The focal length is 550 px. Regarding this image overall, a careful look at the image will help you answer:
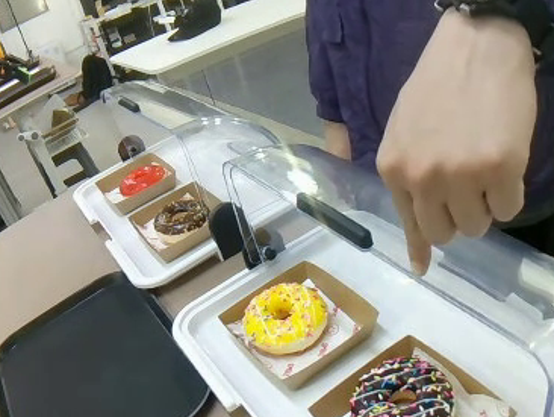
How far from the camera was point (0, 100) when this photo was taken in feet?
6.47

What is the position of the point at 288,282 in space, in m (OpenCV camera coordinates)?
(0.013, 0.088, 0.649)

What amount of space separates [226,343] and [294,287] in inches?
4.01

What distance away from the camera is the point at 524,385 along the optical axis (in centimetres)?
45.5

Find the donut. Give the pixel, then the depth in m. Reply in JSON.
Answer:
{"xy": [403, 405], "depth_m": 0.434}

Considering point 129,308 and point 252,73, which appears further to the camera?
point 252,73

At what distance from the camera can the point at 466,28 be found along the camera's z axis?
0.995 ft

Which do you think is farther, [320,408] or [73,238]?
[73,238]

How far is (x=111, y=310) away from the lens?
739 mm

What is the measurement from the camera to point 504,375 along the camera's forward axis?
0.47 m

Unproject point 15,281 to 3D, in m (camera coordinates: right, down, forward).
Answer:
(-0.464, 0.117, 0.885)

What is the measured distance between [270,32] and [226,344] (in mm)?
1545

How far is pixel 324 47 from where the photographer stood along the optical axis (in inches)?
28.78

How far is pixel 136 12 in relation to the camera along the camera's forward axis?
3433 mm

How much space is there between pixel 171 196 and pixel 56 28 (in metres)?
4.91

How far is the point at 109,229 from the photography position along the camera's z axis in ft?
2.95

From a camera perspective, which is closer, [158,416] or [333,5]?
[158,416]

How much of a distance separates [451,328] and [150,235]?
0.49 metres
